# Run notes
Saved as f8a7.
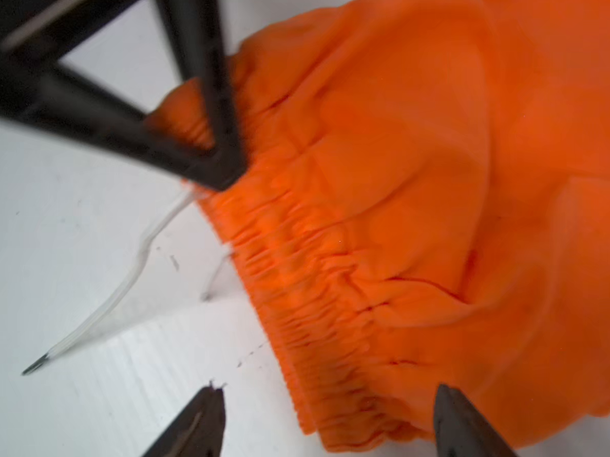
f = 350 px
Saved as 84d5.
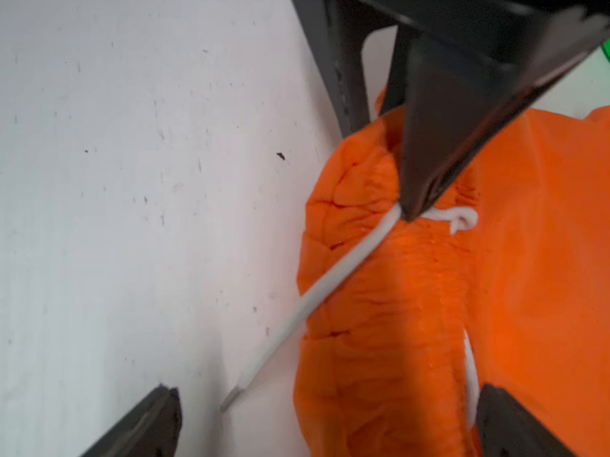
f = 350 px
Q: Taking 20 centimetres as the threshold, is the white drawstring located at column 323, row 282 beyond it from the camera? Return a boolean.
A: false
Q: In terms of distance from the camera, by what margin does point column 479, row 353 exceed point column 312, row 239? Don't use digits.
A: three centimetres
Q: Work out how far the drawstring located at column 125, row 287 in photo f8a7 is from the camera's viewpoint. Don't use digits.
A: twenty-one centimetres
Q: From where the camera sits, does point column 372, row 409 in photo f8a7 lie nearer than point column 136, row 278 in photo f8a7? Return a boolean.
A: true
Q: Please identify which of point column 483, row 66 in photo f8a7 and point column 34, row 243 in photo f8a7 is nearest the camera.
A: point column 483, row 66 in photo f8a7
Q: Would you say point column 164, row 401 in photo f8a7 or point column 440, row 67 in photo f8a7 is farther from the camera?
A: point column 164, row 401 in photo f8a7
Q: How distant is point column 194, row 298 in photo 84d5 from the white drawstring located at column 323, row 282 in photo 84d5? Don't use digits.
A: six centimetres
